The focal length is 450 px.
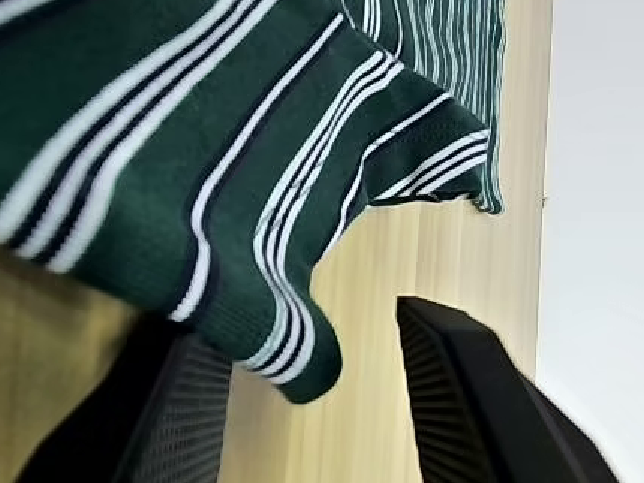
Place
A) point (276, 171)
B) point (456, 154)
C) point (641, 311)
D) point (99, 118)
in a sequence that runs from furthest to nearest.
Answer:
point (641, 311)
point (456, 154)
point (276, 171)
point (99, 118)

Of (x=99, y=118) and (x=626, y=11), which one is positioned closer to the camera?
(x=99, y=118)

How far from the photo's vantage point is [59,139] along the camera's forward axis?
7.2 centimetres

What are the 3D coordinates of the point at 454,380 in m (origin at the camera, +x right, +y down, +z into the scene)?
(0.019, 0.020, 0.066)

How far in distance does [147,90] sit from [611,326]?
65.3 centimetres

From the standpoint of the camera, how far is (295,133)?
0.113 metres

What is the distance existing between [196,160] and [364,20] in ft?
0.334

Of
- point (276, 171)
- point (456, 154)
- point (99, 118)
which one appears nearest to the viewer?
point (99, 118)

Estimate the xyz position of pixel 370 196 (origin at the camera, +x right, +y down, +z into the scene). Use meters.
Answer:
(0.017, -0.015, 0.156)

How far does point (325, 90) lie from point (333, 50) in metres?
0.011

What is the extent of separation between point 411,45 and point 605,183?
0.534 meters

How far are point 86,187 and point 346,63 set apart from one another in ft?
0.276

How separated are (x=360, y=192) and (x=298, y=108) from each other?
0.044m

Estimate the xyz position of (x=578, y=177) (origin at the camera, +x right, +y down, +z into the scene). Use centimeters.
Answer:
(34.5, -8.6, 62.2)

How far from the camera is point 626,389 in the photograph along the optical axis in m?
0.560

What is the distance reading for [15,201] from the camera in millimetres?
67

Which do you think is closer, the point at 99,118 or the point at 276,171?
the point at 99,118

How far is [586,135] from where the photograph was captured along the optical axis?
62.4 centimetres

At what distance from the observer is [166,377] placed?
6.9 cm

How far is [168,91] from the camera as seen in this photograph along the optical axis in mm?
84

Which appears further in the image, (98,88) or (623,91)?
(623,91)

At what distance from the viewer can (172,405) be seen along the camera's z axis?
0.067 m

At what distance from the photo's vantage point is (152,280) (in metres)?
0.077
